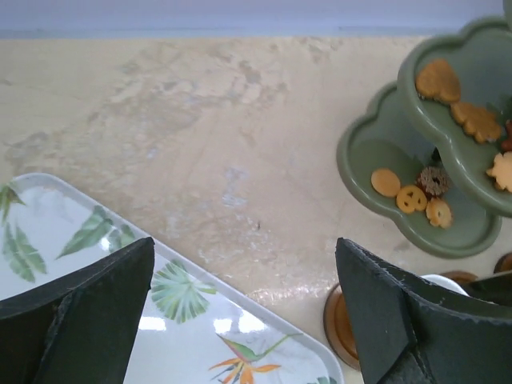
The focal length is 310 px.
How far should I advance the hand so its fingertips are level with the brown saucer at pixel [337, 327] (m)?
Approximately 0.04 m.
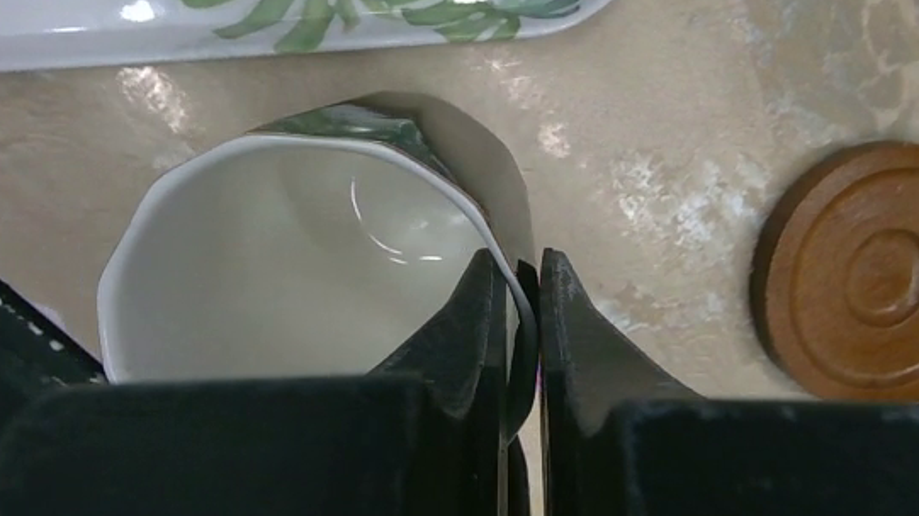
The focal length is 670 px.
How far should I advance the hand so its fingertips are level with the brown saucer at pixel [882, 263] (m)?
Approximately 0.06 m.
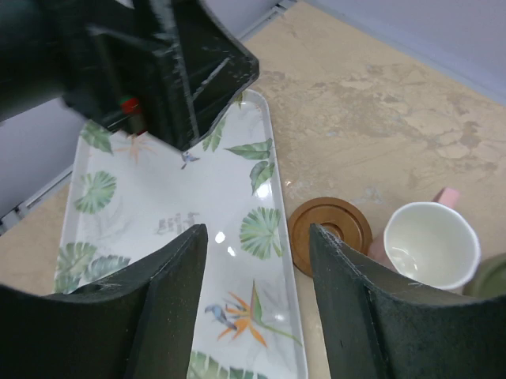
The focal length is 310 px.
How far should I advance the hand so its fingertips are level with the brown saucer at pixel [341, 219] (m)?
Approximately 0.15 m.
